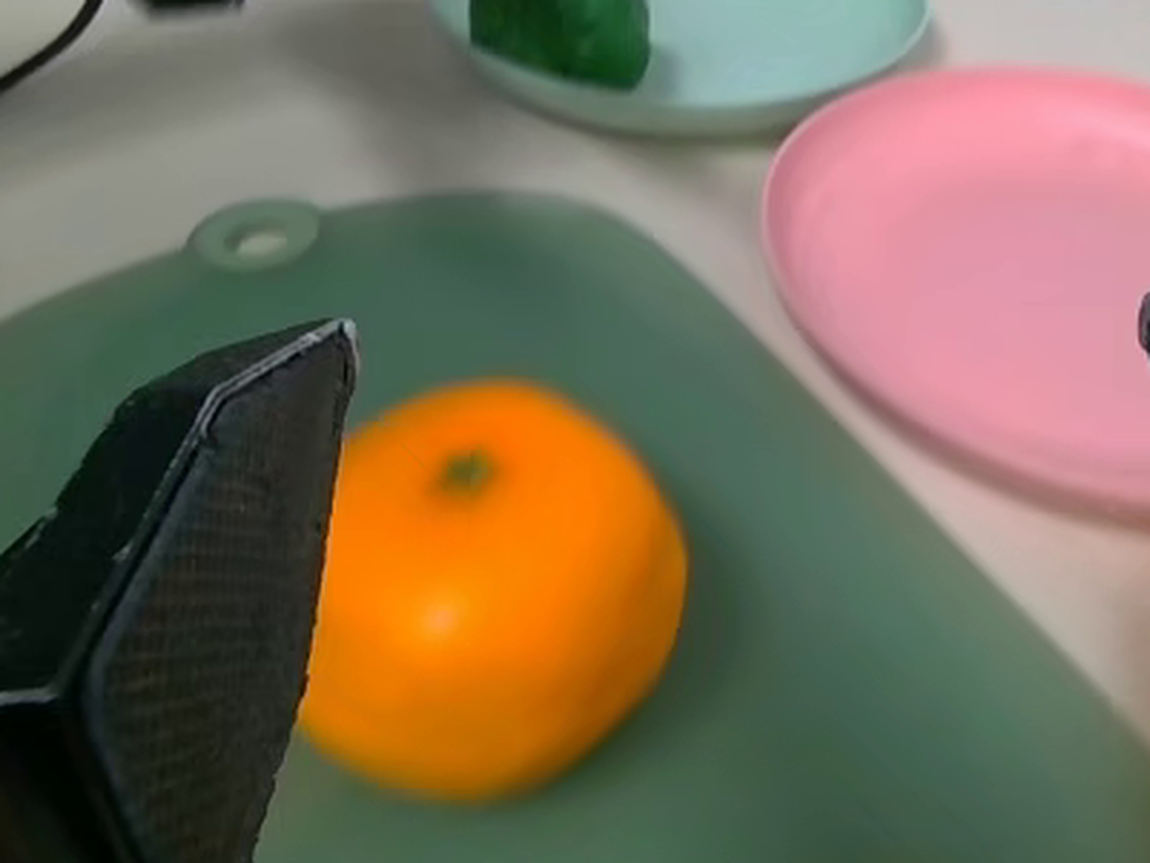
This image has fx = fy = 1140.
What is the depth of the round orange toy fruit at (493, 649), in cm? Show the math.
Real size ≈ 7.0 cm
Edge pixels: (470, 800), (533, 389)
Size in pixels = √((533 − 470)² + (800 − 389)²) = 416 px
Distance from the camera = focal length × real size / size in pixels = 1140 × 7.0 / 416 = 19.2 cm
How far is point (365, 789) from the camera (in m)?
0.207
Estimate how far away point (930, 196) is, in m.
0.366
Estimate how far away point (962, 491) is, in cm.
27.1
